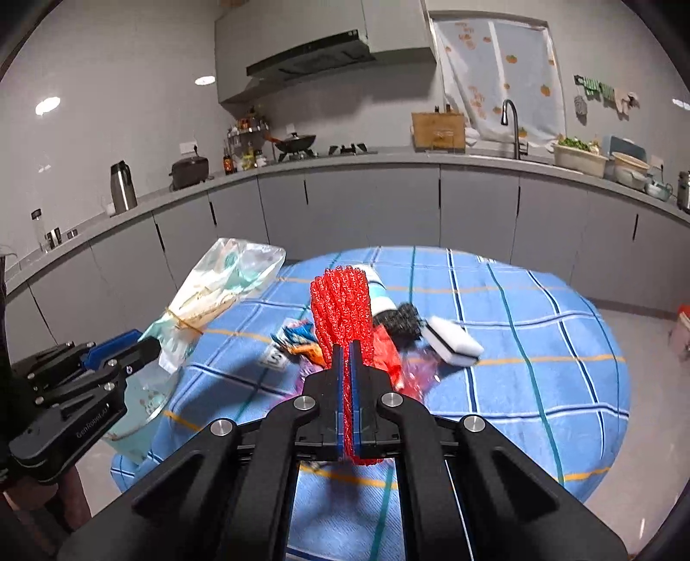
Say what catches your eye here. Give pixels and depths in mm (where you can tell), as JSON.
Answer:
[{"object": "blue checked tablecloth", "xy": [518, 328], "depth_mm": 309}, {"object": "white sponge", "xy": [453, 341], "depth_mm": 257}, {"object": "red foam net", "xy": [343, 302]}, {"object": "black scrubber", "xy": [399, 324], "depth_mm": 298}]

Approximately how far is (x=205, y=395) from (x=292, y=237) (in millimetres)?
1687

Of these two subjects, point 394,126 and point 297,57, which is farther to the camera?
point 394,126

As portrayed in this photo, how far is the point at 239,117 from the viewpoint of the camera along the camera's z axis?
2.029 m

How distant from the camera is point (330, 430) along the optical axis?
0.235 feet

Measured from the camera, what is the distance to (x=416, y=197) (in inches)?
53.13

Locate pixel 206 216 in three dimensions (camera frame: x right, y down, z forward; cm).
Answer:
(-81.4, -40.0, 142.4)

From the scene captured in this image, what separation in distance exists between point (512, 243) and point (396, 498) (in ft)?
4.681

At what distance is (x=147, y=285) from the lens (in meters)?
1.129

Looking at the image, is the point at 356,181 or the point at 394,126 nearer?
the point at 356,181

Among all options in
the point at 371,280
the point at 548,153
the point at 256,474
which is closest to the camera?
the point at 256,474

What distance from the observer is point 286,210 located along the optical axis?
5.821ft

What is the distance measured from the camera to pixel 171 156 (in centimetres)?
156.4

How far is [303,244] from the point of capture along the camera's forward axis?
184.6 cm

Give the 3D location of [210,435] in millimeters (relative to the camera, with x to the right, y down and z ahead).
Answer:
(-39, 44, 62)

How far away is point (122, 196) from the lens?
93.0 centimetres

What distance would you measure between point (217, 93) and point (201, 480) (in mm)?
2645

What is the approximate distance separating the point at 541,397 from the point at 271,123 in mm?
2570
